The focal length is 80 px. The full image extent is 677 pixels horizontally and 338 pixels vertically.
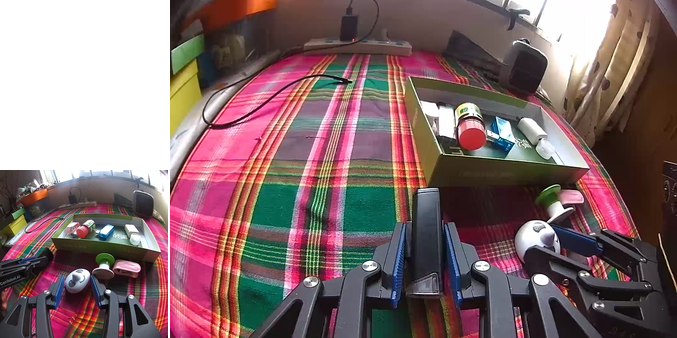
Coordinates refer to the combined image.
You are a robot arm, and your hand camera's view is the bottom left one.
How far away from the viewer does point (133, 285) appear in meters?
0.110

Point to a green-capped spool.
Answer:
[104,265]

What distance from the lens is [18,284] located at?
13.4 centimetres

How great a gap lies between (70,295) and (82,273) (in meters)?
0.043

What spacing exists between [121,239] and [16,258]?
1.101ft

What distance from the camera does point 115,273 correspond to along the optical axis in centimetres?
13.0

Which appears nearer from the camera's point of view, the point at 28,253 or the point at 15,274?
the point at 15,274

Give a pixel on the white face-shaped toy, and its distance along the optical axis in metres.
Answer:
(77, 281), 0.106 metres

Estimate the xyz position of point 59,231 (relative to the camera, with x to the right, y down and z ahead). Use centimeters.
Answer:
(-6.2, -5.9, 19.6)

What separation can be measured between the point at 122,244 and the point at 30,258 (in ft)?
0.614

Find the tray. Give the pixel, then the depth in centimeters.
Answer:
[102, 249], 14.7 centimeters

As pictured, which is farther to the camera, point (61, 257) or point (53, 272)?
point (61, 257)

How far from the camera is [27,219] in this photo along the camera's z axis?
0.484m

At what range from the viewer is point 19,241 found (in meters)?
0.283

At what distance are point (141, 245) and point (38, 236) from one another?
34.2cm

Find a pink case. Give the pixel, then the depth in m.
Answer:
(126, 268), 0.110 m

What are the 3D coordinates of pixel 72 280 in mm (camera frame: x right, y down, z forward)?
(-16, 38, 109)

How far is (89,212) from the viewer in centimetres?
33.8

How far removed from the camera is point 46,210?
0.556m

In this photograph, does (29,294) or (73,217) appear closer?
(29,294)

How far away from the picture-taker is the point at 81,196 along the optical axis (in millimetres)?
473
